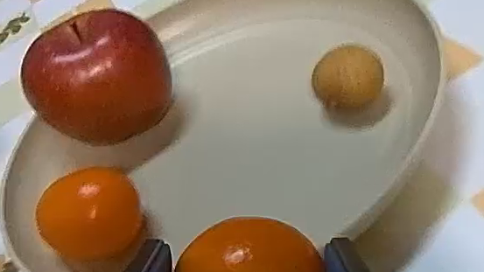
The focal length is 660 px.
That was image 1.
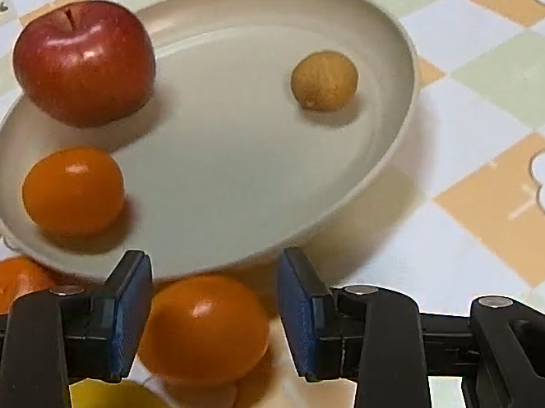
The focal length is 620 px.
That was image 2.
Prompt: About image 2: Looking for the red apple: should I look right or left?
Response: Left

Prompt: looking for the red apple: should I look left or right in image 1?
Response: Left

